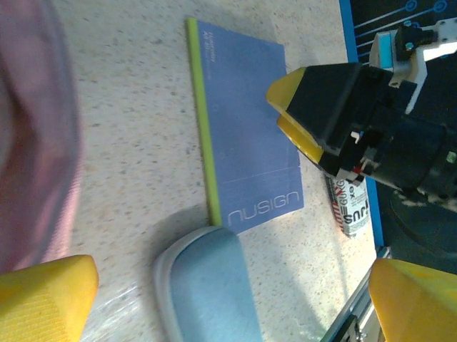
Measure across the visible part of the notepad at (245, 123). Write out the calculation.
Real size ~ 21.1 cm
Edges: (235, 32), (258, 224)
Size in the image = sqrt((258 - 235)**2 + (224 - 32)**2) = 193 px
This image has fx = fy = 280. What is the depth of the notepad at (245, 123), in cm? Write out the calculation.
Depth = focal length * real size / size in the image = 280 * 21.1 / 193 = 30.6 cm
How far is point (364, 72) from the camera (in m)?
0.188
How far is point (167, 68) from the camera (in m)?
0.240
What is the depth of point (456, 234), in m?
0.529
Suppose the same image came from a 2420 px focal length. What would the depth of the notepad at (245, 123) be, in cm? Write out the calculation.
Depth = focal length * real size / size in the image = 2420 * 21.1 / 193 = 264.6 cm
